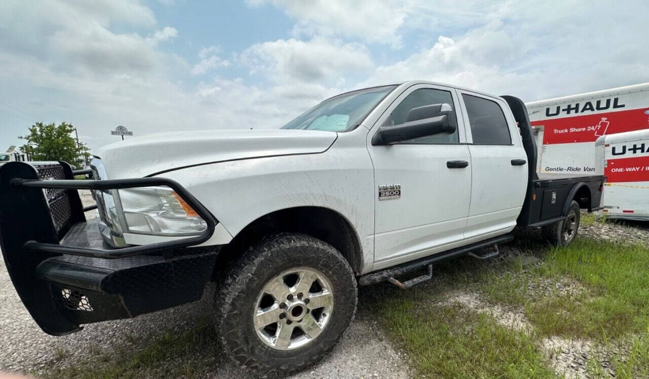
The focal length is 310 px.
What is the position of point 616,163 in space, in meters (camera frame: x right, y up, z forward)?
(5.60, 0.49, 6.03)

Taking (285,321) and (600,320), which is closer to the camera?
(285,321)

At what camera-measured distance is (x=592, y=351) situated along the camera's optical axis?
214 centimetres

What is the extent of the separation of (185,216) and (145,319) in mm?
1599

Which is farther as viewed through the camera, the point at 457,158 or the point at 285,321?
the point at 457,158

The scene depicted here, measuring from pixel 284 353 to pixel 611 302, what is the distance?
2866mm

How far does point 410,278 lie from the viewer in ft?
11.0

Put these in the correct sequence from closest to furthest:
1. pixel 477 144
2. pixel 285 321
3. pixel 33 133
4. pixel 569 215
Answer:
pixel 285 321 → pixel 477 144 → pixel 569 215 → pixel 33 133

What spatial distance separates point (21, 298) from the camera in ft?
5.31

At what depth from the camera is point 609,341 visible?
88.7 inches

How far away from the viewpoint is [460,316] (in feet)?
8.39

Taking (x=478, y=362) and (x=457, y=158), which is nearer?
(x=478, y=362)

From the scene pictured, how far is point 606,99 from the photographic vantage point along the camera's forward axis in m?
7.15

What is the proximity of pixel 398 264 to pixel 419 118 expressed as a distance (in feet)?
3.83

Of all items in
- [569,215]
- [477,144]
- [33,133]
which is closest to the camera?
[477,144]

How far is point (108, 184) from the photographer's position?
4.56ft

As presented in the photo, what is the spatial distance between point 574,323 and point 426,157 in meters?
1.72

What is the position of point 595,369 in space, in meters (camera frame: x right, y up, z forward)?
(1.68, -1.12, 1.95)

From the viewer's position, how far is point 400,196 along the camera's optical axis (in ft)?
7.50

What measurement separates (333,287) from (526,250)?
3661 millimetres

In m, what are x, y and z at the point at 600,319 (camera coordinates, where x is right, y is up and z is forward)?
(2.16, -1.02, 2.47)

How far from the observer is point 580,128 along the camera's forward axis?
7.62 meters

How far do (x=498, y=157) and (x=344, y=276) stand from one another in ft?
6.78
